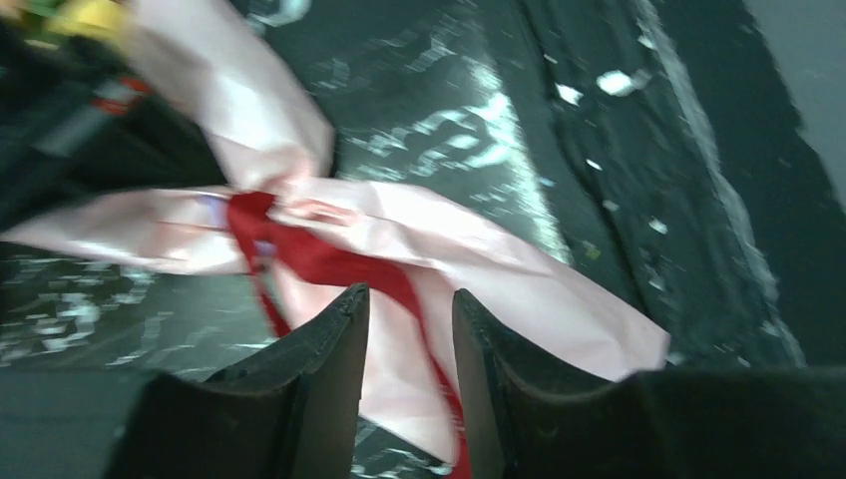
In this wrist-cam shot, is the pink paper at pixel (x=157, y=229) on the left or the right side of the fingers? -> Left
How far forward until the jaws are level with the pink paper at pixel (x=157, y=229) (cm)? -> 8.7 cm
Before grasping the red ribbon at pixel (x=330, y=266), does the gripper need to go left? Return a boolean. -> True
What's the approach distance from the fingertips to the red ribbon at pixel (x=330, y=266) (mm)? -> 58 mm
